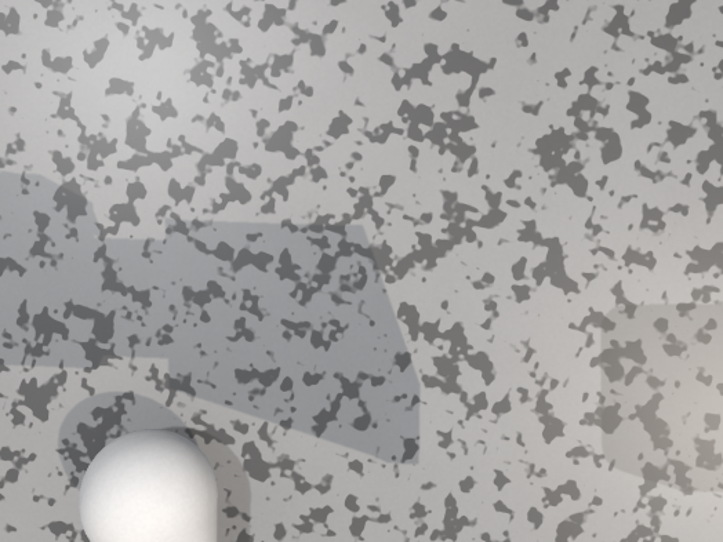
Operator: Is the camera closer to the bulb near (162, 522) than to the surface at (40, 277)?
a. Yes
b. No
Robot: a
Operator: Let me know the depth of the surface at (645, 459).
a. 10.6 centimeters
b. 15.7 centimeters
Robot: b
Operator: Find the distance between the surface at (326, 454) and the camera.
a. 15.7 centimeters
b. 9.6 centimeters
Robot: a
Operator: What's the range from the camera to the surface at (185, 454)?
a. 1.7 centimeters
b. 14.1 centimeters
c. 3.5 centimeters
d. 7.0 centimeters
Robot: b
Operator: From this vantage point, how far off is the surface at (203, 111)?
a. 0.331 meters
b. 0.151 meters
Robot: b
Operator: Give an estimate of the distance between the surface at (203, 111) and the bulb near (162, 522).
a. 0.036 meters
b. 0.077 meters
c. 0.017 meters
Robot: b
